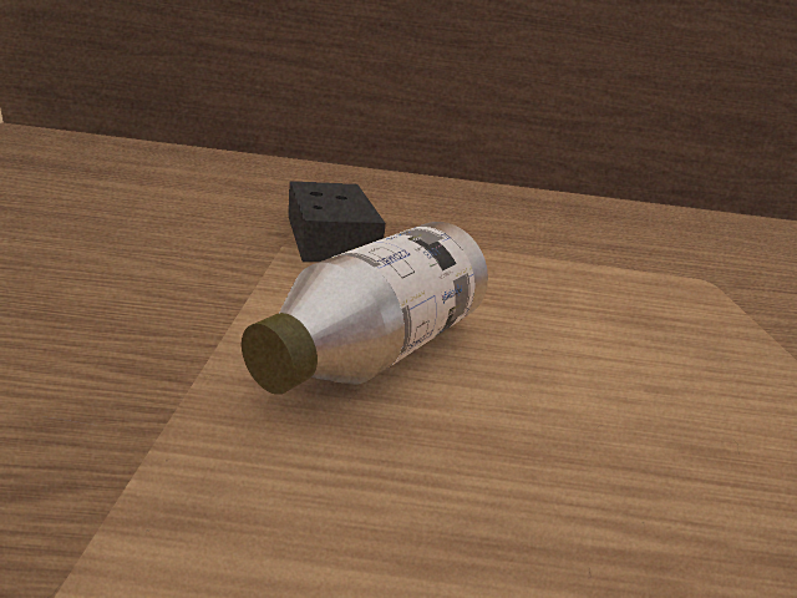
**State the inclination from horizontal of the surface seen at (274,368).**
90°

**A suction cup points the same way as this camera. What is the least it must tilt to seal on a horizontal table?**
63°

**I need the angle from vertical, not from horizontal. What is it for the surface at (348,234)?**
0°

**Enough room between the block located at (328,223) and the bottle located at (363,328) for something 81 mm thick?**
no

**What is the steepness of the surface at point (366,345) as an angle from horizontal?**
83°

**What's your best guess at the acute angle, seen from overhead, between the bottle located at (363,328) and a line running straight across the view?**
54°

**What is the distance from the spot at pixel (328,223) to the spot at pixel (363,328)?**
155 mm

